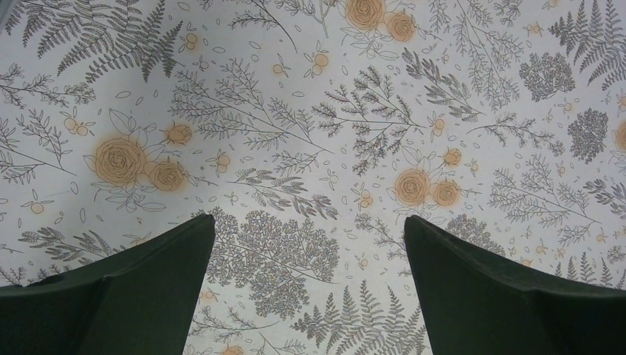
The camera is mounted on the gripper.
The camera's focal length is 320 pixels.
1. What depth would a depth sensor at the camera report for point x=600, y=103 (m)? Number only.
0.368
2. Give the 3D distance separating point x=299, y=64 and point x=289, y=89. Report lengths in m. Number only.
0.025
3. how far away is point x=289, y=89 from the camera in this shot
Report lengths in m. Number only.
0.297
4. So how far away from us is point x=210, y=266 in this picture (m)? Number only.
0.301
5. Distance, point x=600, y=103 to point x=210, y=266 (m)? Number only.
0.471
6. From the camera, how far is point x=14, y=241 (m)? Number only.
0.267
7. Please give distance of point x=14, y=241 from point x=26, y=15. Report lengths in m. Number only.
0.185
